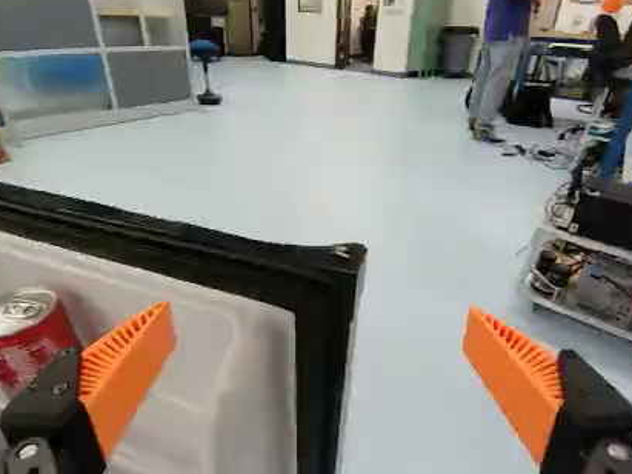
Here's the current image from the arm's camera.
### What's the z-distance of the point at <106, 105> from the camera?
Roughly 141.4 in.

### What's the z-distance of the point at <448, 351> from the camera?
Roughly 47.6 in.

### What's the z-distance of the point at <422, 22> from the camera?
Roughly 243.7 in.

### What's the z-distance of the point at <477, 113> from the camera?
Roughly 130.7 in.

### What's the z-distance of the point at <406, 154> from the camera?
Roughly 118.4 in.

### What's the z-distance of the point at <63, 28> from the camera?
Roughly 122.4 in.

